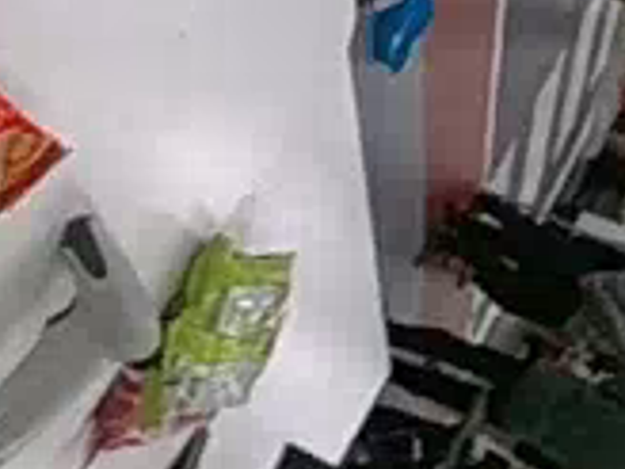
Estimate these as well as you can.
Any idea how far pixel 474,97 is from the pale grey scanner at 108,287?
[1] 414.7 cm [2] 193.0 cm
1
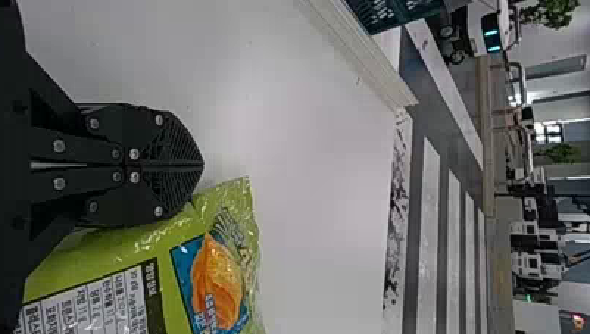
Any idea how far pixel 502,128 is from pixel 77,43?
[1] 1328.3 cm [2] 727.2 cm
2
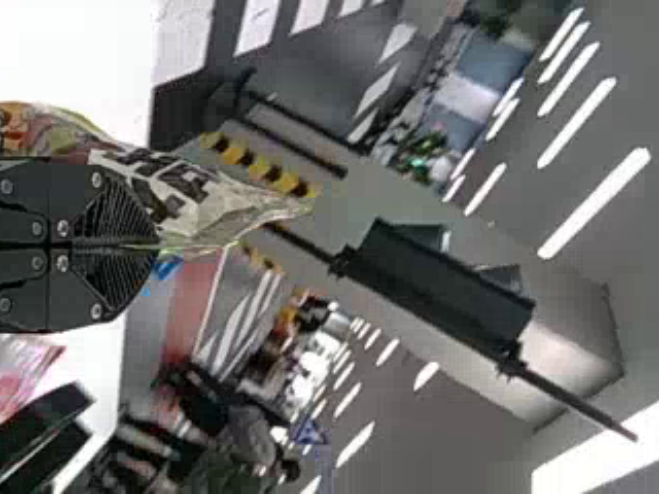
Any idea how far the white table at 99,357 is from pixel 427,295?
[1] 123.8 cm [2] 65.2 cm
1
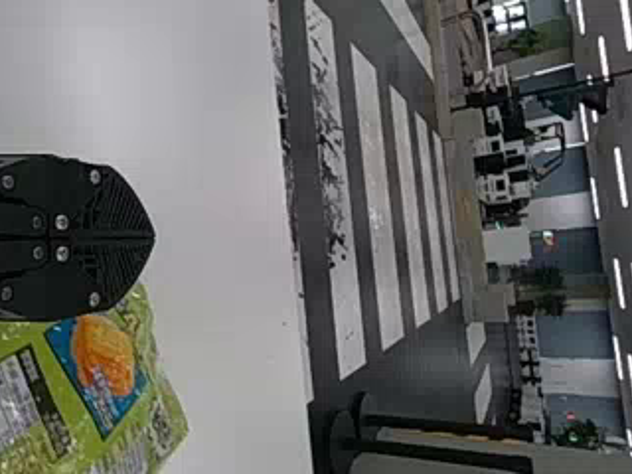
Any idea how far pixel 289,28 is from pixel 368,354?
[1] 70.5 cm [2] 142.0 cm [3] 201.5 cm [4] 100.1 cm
3
